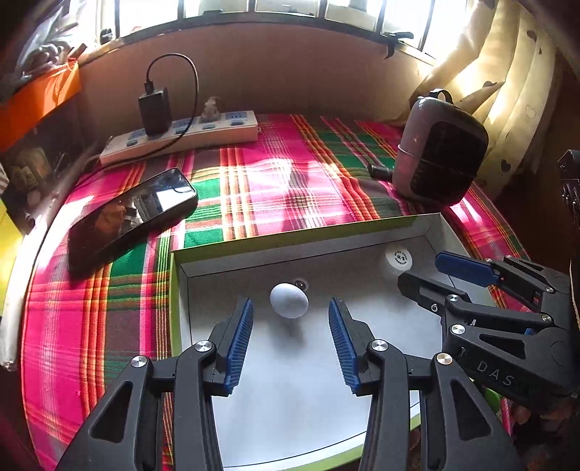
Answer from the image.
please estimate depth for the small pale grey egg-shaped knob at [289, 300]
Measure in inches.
5.4

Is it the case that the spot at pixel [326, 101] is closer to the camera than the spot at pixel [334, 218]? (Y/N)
N

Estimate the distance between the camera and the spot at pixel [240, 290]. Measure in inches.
6.2

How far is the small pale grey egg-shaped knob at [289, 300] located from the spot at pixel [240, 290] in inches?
1.7

